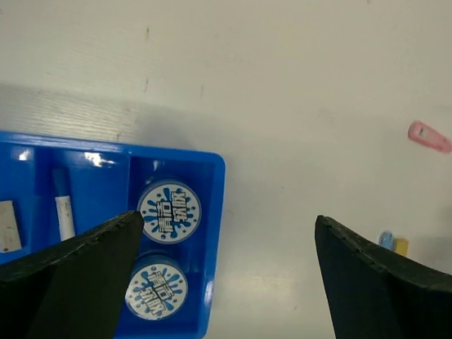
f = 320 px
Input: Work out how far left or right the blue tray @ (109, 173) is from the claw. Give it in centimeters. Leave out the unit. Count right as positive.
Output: -14.2
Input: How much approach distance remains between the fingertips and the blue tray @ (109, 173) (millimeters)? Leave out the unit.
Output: 157
